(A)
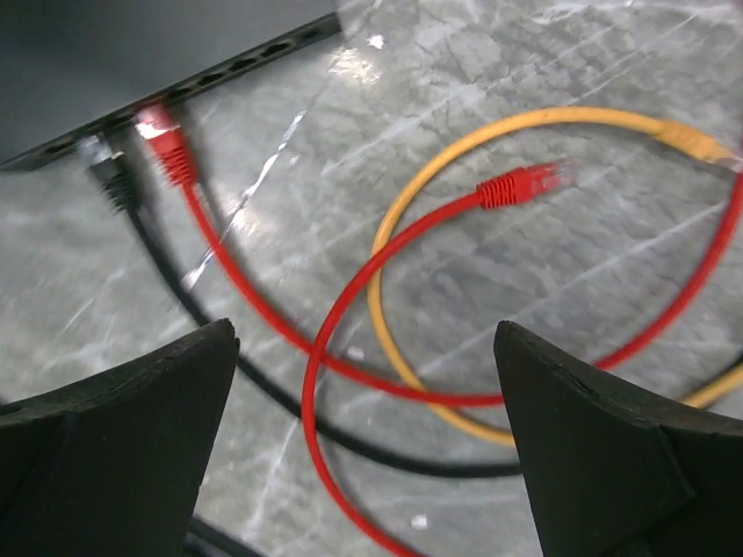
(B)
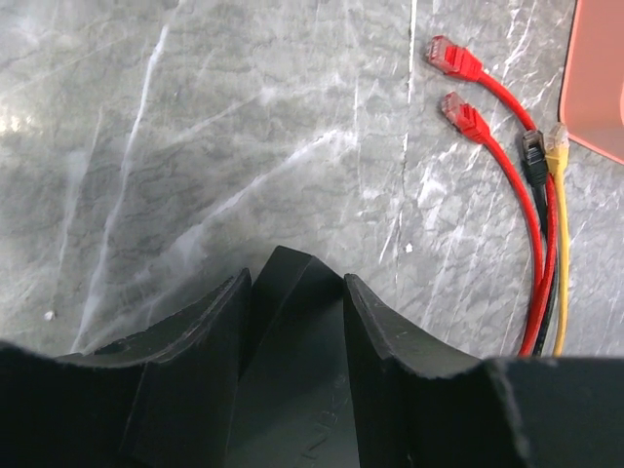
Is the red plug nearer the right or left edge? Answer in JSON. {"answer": "right"}
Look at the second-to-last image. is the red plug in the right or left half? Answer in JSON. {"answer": "right"}
